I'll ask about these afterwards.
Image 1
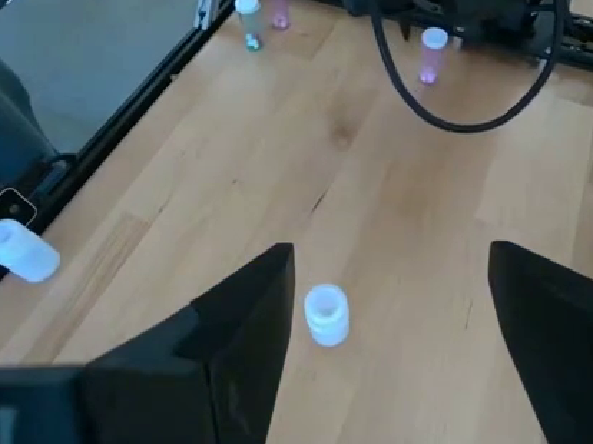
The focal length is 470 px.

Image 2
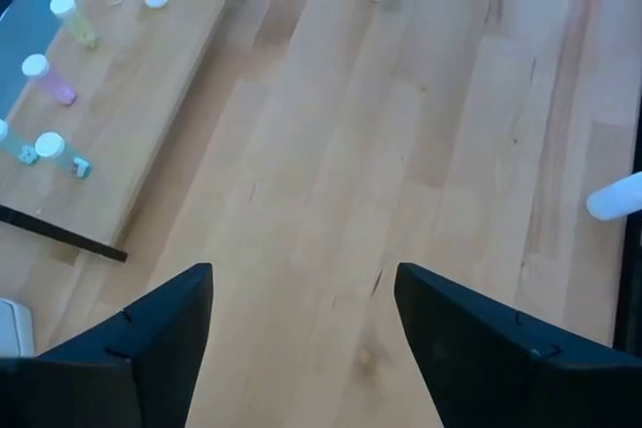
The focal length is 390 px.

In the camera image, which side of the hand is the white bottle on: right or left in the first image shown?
Left.
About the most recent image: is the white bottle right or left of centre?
Right.
